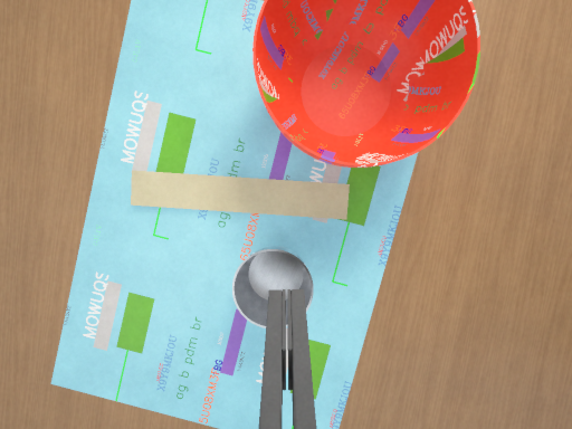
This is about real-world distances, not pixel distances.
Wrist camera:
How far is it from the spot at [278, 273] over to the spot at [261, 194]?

6.6 centimetres

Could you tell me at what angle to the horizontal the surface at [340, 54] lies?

0°

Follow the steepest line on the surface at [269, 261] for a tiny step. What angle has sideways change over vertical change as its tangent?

90°

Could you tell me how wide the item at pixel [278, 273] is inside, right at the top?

5.4 centimetres

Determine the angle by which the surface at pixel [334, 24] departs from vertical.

42°

